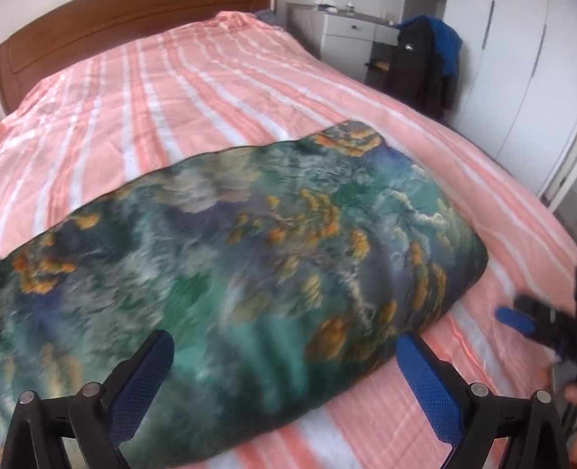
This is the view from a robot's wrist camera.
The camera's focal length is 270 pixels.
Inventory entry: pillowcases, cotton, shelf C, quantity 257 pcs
farther from camera: the striped bedspread @ 208,96 than the point at 79,170? Yes or no? Answer: yes
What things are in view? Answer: A bed with a striped cover, a floral pillow, a wooden headboard, white cabinets, dark and blue clothing, and gripper jaws with blue pads are in view.
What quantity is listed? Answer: The listed quantity is 257 pcs.
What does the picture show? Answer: It shows a gripper near a floral green pillow on a striped bed in a bedroom.
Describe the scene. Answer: A large dark green pillow with a floral pattern lies on a bed covered in pink and white stripes. Behind it are a brown wooden headboard, white cabinets and some hanging dark and blue clothing. Black gripper jaws with blue pads reach in from the bottom of the view.
Between the point at 423,434 and the point at 384,190, which is at greater depth? Answer: The point at 384,190 is the more distant one.
